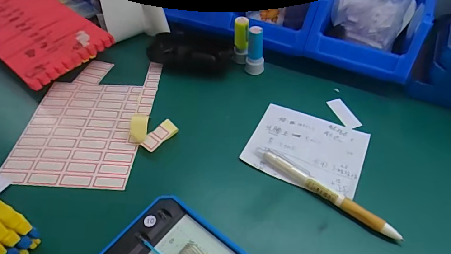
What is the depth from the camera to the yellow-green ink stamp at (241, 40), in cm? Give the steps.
Opposite edges: (241, 16), (240, 64)
Real size across the line of sight ≈ 6.3 cm
Size in the image = √((241 − 240)² + (64 − 16)²) = 48 px
Focal length ≈ 320 px
Distance from the camera = focal length × real size ÷ size in the image = 320 × 6.3 ÷ 48 = 42.0 cm
